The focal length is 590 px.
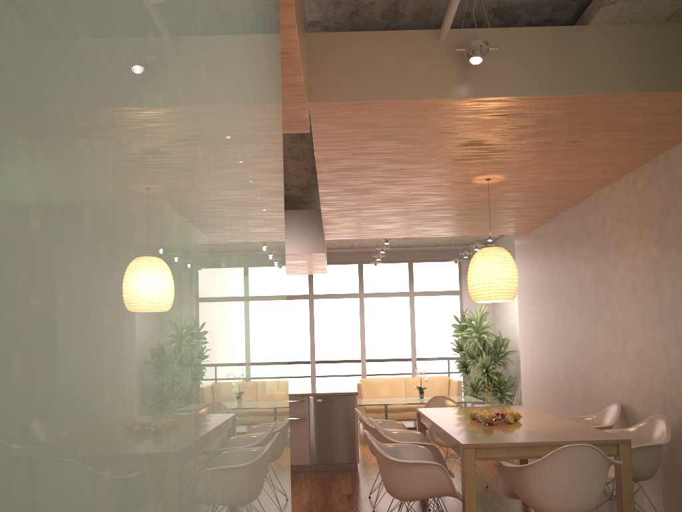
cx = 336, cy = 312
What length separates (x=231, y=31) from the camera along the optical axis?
2.28 ft

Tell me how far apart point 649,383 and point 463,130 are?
2.55 meters

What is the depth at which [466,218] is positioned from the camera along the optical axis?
6477 mm

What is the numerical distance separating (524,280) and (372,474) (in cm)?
322

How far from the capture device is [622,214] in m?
5.02

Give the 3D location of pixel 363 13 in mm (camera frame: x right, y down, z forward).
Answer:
(164, -1783, 3503)

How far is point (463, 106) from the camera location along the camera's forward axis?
3410mm

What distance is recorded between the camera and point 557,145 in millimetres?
4144

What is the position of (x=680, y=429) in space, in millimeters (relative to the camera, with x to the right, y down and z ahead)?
(2487, 843, 4255)

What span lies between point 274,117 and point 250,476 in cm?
77

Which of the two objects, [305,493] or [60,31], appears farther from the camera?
[305,493]

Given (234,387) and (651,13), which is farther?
(651,13)

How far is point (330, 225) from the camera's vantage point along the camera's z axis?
6629 millimetres

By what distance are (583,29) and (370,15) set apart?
122 cm

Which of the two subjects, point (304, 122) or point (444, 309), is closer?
point (304, 122)

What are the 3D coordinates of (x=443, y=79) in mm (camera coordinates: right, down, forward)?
(603, -1310, 3301)

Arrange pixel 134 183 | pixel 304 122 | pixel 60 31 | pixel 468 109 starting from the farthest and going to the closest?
pixel 468 109 > pixel 304 122 > pixel 134 183 > pixel 60 31

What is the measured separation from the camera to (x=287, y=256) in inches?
303

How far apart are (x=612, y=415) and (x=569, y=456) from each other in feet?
7.27

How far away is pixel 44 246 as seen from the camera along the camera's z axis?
23 cm

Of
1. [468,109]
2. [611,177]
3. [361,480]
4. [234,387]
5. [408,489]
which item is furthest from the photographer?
[361,480]

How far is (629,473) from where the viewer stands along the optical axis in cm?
356

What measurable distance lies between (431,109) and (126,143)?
3.37 m
